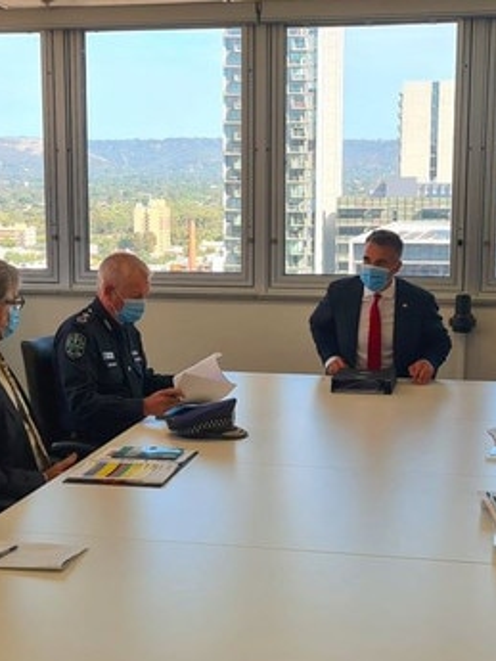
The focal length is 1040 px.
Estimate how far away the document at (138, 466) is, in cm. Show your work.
Opposite edges: (64, 481), (197, 453)
True span ≈ 36.6 cm
Apparent span = √((197 - 64)² + (481 - 453)²) = 136 px
Depth = focal length · true span / apparent span = 1040 · 36.6 / 136 = 279.9 cm
